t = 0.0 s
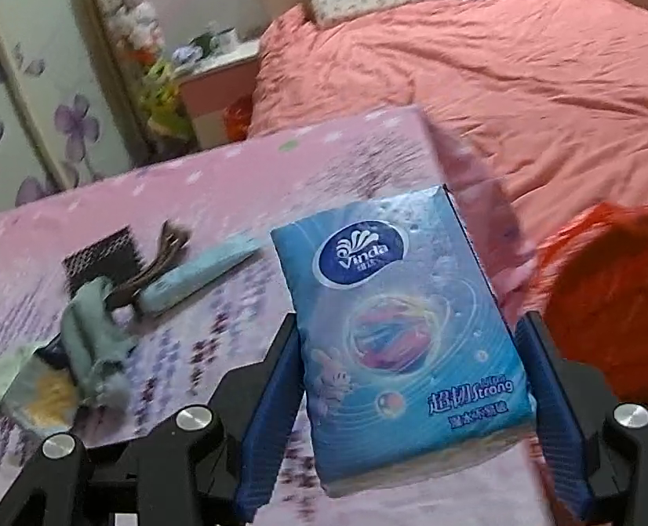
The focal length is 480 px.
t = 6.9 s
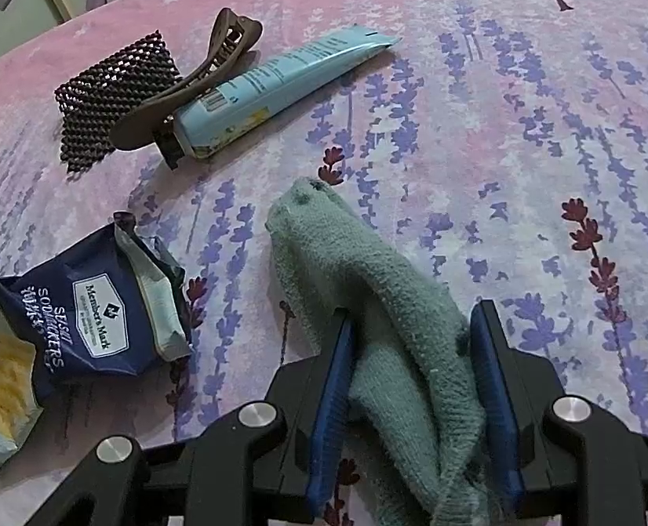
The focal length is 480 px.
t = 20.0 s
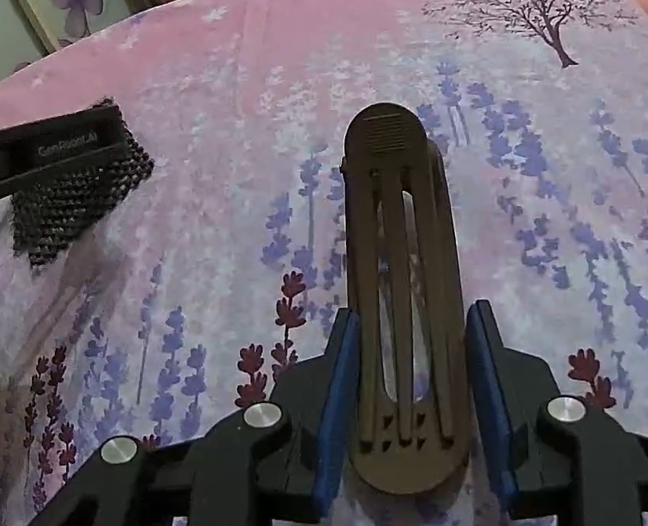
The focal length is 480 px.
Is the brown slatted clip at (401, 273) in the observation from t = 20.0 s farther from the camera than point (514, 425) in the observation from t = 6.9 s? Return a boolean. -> True
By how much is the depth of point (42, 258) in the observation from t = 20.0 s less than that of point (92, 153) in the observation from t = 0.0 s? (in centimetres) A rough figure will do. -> 177 centimetres
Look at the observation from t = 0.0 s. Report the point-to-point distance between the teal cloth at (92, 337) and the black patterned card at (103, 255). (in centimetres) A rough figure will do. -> 15 centimetres
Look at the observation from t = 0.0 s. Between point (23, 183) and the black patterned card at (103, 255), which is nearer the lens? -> The black patterned card at (103, 255)
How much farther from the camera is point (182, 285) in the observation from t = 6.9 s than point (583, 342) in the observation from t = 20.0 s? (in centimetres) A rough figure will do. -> 5 centimetres
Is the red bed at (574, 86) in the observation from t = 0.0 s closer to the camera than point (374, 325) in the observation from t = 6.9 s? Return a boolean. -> False
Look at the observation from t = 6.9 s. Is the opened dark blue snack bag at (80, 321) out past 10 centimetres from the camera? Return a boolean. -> True
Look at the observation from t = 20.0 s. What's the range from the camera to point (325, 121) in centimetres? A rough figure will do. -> 19 centimetres
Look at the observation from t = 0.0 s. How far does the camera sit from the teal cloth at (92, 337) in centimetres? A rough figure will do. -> 30 centimetres
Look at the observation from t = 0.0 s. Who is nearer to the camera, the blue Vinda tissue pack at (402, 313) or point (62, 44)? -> The blue Vinda tissue pack at (402, 313)
